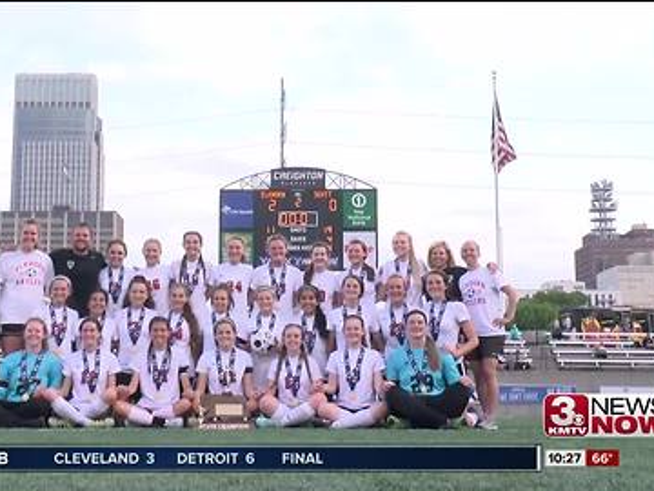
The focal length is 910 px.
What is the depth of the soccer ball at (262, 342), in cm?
853.9
